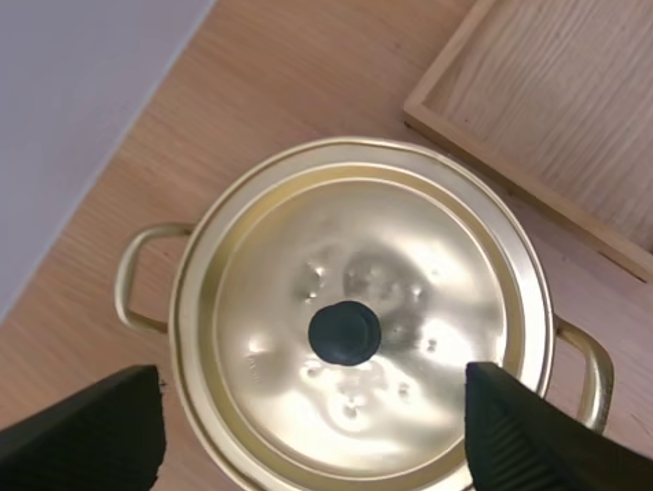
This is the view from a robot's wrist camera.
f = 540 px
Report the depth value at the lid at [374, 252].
Approx. 0.23 meters.
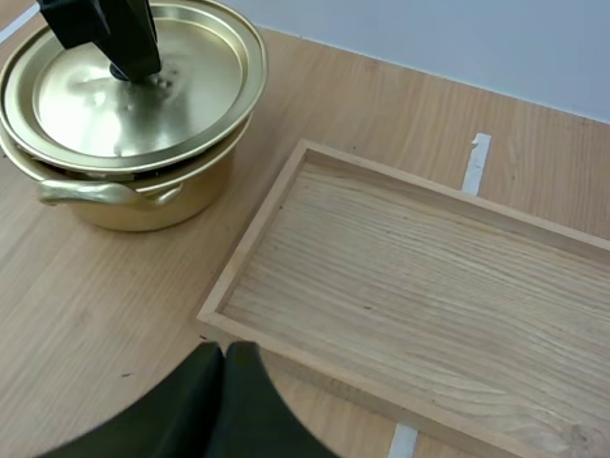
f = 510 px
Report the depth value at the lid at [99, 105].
Approx. 0.31 meters.
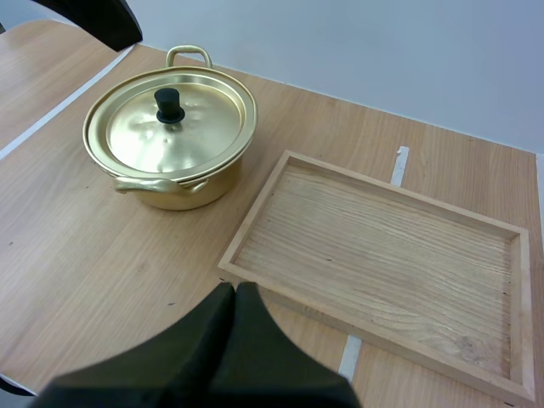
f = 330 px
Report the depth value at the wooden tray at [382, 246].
Approx. 0.32 meters.
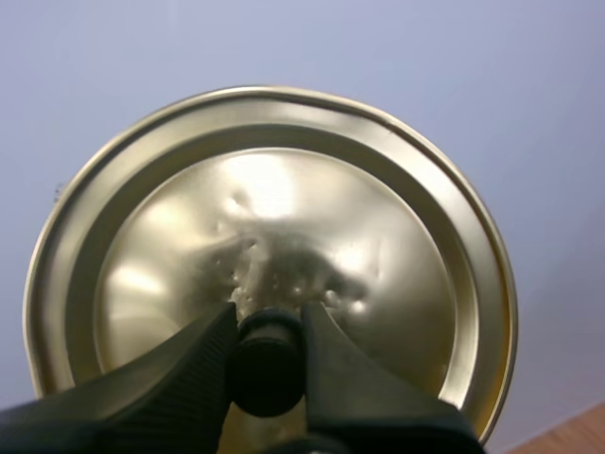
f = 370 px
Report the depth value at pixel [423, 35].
Approx. 0.35 meters.
